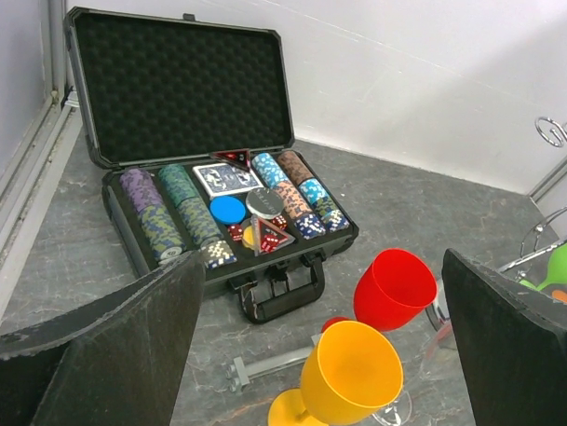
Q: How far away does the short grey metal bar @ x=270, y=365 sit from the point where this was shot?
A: 19.0 inches
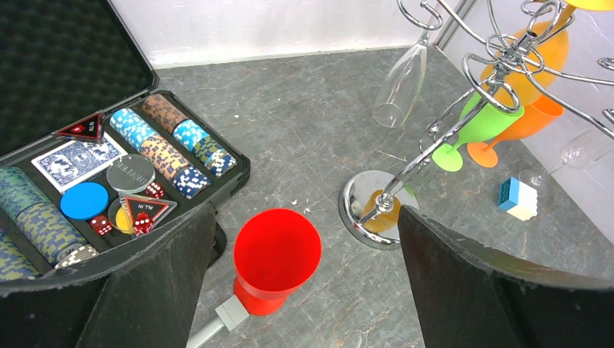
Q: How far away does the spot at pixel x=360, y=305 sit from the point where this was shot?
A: 17.7 inches
